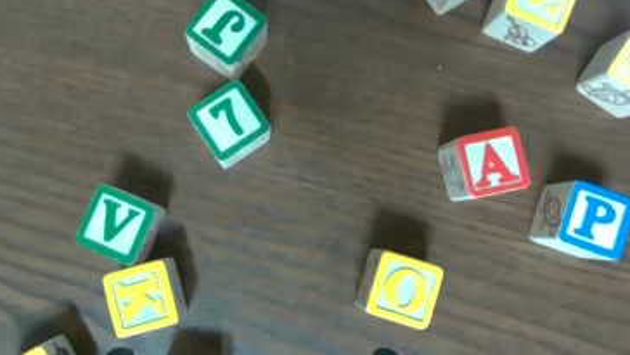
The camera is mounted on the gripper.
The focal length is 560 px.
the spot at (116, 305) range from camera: 0.250m
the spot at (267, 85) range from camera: 0.297m
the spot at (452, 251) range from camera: 0.298m
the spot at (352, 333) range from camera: 0.289m
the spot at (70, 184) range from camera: 0.282m
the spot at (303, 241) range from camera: 0.291m
